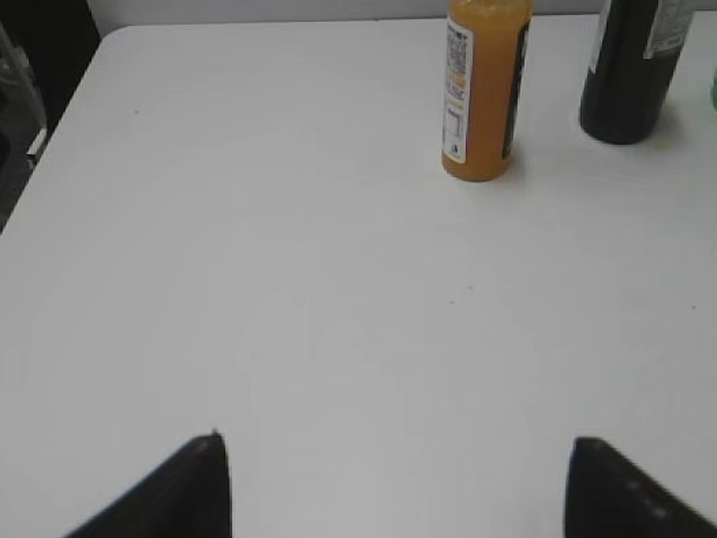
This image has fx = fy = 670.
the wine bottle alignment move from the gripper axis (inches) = right 7, up 2
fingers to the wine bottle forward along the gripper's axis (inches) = 16
